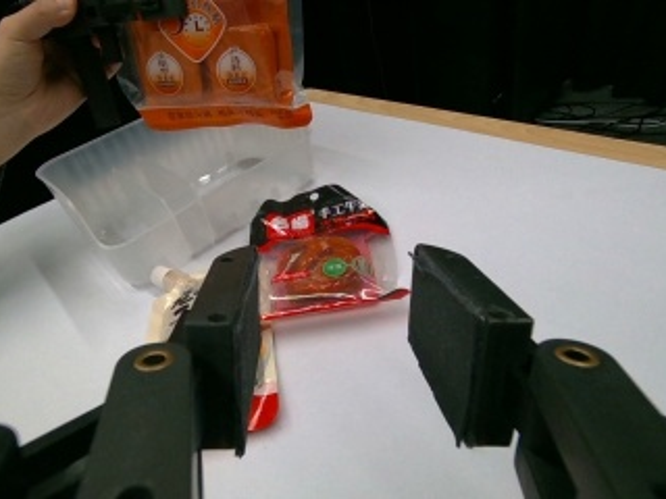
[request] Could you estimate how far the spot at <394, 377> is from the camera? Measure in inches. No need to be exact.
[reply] 10 inches
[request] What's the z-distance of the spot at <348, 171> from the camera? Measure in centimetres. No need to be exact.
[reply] 47 centimetres
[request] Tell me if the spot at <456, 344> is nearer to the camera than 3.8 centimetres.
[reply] No
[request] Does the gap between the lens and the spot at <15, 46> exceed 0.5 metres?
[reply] No
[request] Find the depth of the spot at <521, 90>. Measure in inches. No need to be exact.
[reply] 65 inches
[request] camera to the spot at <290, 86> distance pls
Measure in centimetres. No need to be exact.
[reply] 39 centimetres
